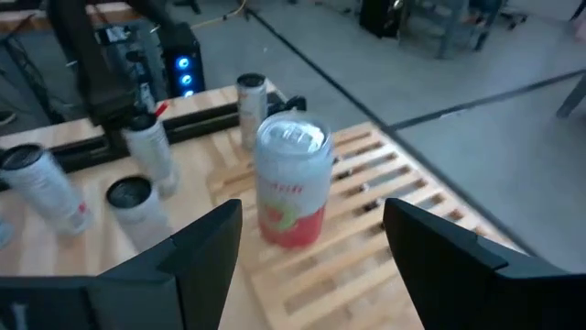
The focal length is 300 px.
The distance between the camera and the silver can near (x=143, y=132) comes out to 17.5in.
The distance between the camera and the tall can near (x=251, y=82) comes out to 21.9in.
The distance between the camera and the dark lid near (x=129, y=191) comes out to 14.1in.
